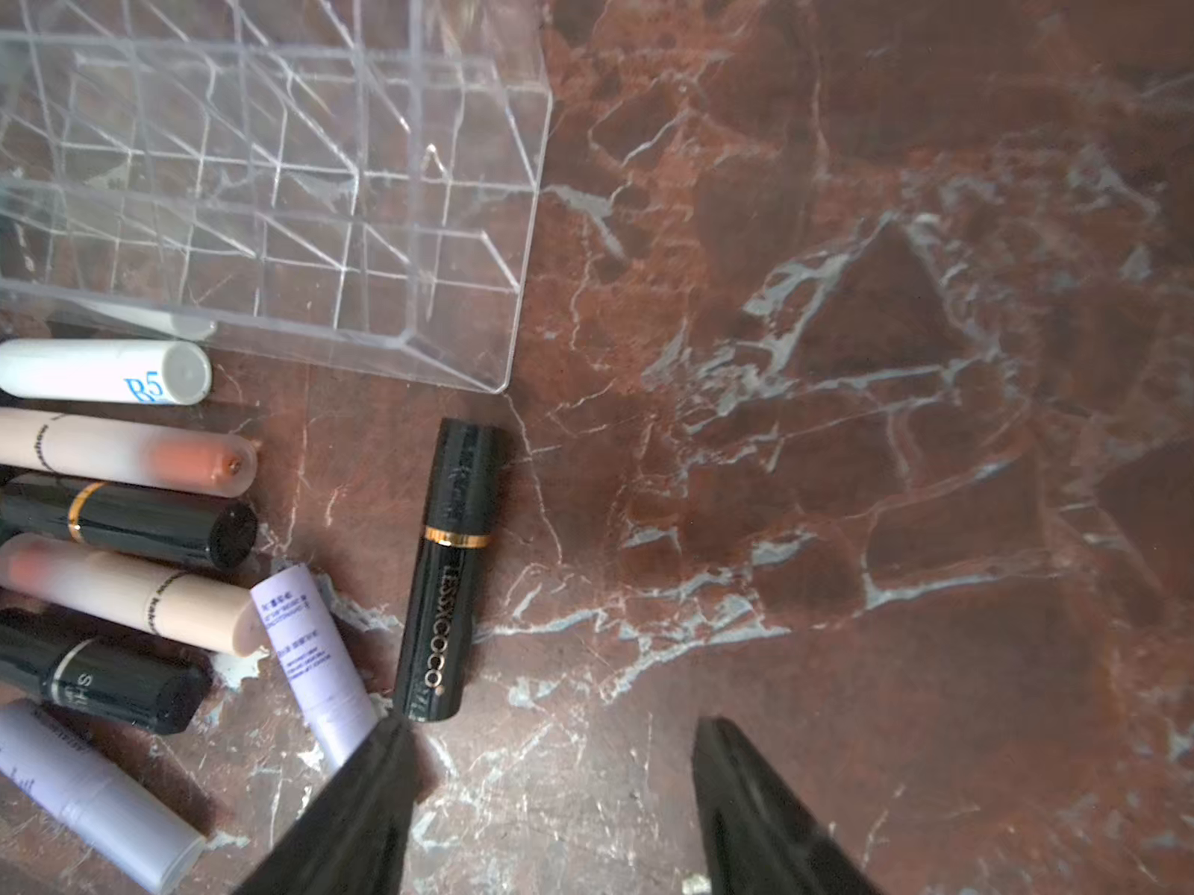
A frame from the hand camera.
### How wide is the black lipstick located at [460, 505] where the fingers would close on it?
18 mm

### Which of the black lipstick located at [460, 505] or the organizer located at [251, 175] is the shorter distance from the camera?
the black lipstick

